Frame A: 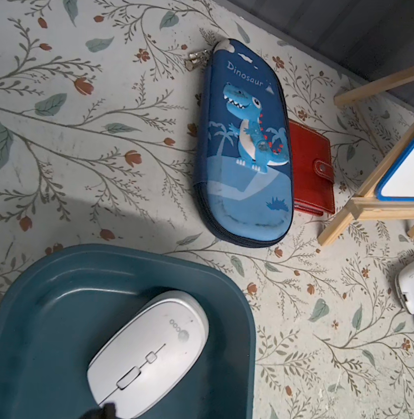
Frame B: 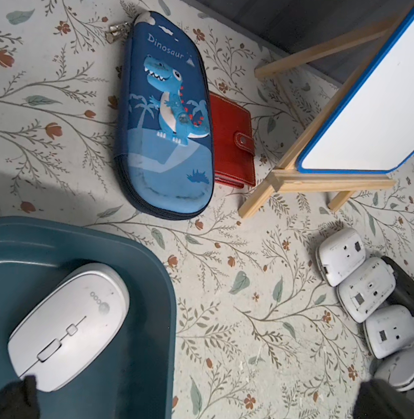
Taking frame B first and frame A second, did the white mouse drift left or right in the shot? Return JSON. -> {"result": "right"}
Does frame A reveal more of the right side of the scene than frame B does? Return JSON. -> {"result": "no"}
